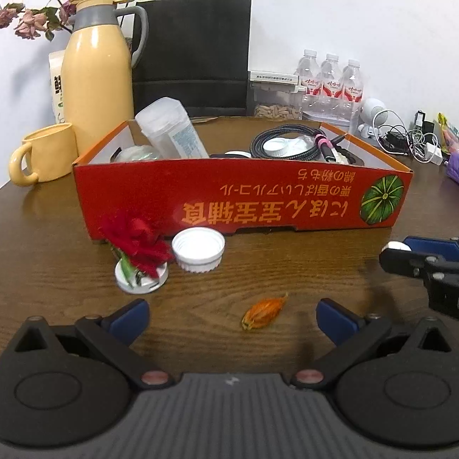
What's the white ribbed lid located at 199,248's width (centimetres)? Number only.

4.0

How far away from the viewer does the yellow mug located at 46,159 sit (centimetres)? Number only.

32.6

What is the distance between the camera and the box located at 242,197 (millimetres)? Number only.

213

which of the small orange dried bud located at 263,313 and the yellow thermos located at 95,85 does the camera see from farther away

yellow thermos

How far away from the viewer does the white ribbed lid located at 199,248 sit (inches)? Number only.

7.9

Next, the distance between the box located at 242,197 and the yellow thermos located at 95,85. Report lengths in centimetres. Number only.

35.4

